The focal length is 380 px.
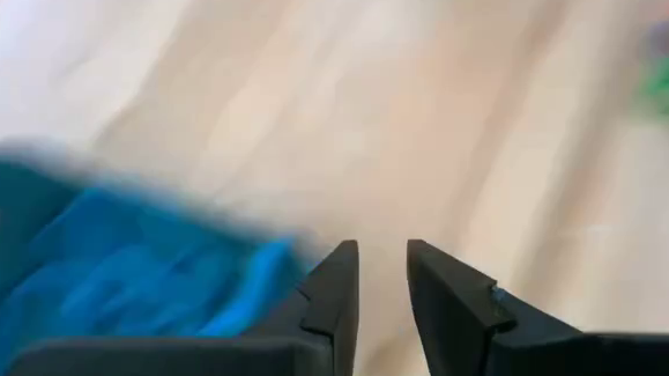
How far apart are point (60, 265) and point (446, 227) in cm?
19.9

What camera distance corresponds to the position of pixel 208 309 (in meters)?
0.187

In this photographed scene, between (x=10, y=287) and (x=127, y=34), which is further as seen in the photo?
(x=127, y=34)

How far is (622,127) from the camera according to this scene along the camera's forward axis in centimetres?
22.6

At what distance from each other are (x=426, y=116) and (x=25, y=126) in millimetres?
219

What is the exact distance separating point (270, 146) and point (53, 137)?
115 mm

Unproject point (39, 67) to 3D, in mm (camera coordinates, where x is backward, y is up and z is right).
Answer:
(-208, 65, -160)

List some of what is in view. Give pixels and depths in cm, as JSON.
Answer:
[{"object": "blue basket", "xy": [125, 272], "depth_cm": 18.6}]

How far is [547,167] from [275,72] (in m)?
0.169

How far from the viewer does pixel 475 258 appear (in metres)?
0.208

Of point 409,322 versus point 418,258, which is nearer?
point 418,258

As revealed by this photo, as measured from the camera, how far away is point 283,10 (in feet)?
0.730

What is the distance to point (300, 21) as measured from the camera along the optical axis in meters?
0.222

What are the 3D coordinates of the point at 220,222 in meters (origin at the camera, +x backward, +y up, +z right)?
(-0.195, -0.018, -0.059)

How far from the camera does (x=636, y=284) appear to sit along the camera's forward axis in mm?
211

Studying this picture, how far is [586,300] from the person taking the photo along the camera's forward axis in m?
0.208

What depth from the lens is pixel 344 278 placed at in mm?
78
